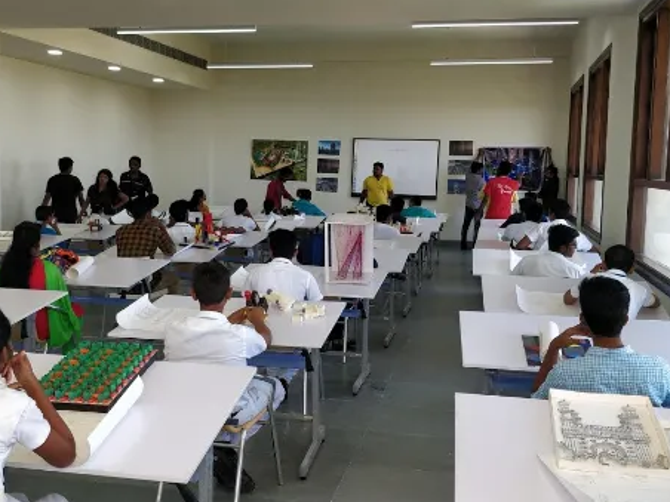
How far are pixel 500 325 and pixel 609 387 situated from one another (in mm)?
1089

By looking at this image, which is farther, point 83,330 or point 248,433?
point 83,330

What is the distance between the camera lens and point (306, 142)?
14.1 m

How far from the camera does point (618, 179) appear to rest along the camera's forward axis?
23.4 feet

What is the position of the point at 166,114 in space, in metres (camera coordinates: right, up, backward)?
(-2.99, 2.42, -14.51)

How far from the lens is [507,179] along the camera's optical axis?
34.5 ft

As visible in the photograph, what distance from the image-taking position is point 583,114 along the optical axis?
10.2 meters

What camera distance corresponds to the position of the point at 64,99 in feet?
36.9

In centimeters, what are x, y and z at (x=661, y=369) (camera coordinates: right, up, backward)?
(101, -37, -261)

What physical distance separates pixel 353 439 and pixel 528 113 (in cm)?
995

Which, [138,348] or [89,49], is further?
[89,49]

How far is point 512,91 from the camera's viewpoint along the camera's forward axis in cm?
1328

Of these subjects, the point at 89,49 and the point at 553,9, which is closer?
the point at 553,9

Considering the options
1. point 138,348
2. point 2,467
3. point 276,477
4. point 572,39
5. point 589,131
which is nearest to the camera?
point 2,467

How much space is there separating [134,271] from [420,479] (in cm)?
242

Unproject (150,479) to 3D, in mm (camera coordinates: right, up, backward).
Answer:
(-463, -573, -2047)

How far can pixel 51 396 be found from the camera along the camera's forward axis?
2369 millimetres

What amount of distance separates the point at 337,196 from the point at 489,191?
4.04 metres

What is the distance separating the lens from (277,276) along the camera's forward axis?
4470mm

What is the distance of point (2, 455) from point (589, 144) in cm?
853

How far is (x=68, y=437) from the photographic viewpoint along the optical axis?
205 cm

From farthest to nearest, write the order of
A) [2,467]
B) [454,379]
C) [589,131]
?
[589,131] → [454,379] → [2,467]

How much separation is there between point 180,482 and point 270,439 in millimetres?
2252
